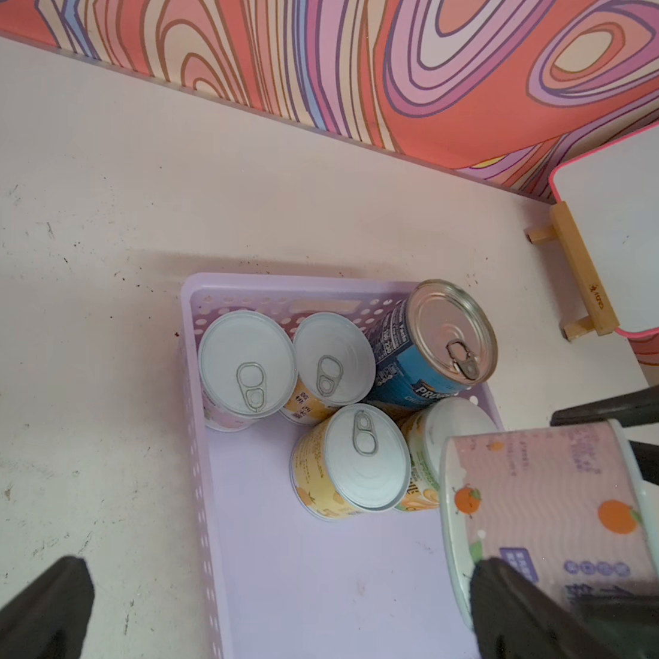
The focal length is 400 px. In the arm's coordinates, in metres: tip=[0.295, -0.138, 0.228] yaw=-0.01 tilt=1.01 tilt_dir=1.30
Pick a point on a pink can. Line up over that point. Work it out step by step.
Pink can: pixel (555, 498)
Spot straight below the gripper: (159, 580)
Offset right in the image ≈ 0.104 m
Offset up in the image ≈ 0.024 m
Image right, in the arm's axes = (cos(yaw), sin(yaw)) = (cos(-0.01), sin(-0.01)) = (1.000, -0.010)
Image up, in the arm's axes = (-sin(yaw), cos(yaw)) = (0.010, 1.000)
Move = offset right · image right + offset up · image up = 0.104 · (1.000, -0.010) + 0.024 · (0.010, 1.000) = (0.104, 0.023) m
New position = tip + move = (0.295, -0.138) + (0.104, 0.023) = (0.399, -0.115) m
Length of the move = √(0.104² + 0.023²) = 0.107 m
Lined up before the move (within 0.02 m)? 0.107 ≥ 0.02, so no
